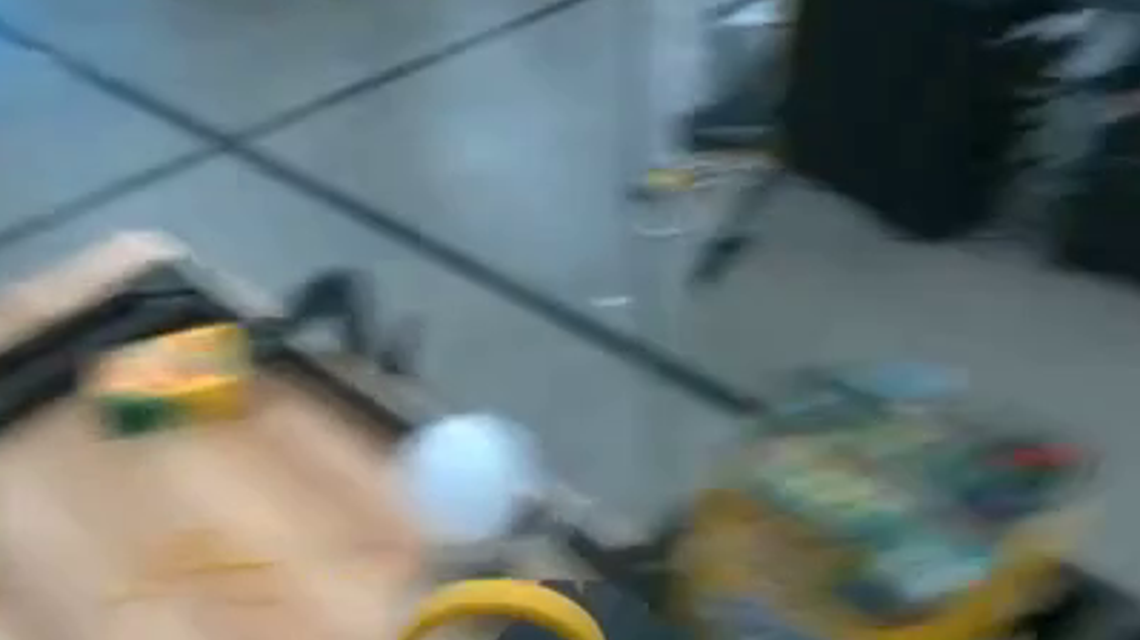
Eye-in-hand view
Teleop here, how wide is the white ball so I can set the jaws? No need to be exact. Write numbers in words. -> Six centimetres.
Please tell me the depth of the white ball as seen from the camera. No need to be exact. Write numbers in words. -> Forty-one centimetres.
